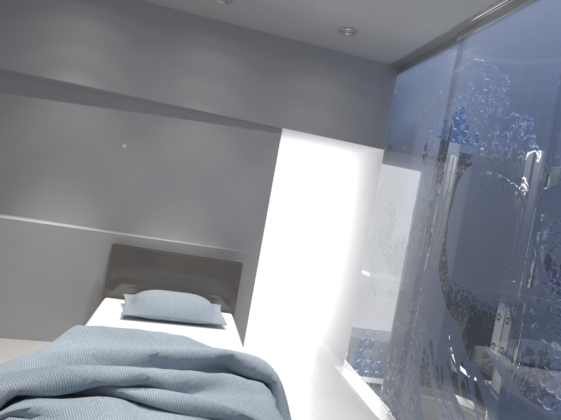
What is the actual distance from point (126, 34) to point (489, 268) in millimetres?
3137

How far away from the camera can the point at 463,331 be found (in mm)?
2701

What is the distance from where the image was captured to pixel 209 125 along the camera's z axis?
4056 millimetres

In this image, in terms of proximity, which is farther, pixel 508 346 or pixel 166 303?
pixel 166 303

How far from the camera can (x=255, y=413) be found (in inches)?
78.1

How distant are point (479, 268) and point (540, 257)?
0.48m

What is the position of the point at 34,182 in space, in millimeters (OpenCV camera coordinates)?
(-1935, -214, 3826)

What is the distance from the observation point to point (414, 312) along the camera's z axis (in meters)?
3.26

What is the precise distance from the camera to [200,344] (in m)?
2.87

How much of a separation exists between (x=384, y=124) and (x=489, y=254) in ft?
6.65

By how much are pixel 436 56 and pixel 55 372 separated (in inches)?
128

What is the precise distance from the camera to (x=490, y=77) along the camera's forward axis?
287 centimetres

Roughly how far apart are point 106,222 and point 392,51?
272cm

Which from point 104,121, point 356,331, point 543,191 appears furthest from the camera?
point 356,331

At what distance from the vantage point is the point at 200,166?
4063mm

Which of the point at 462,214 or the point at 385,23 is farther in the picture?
the point at 385,23

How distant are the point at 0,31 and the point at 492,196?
11.9 ft

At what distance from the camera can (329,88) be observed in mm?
4213

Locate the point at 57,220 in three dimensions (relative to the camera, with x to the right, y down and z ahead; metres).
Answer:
(-1.78, 0.09, 3.87)

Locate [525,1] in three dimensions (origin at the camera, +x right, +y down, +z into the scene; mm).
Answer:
(1342, -1141, 2659)

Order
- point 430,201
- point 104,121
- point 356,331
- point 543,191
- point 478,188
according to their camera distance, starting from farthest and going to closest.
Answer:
point 356,331, point 104,121, point 430,201, point 478,188, point 543,191

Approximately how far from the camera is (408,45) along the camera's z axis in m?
3.77
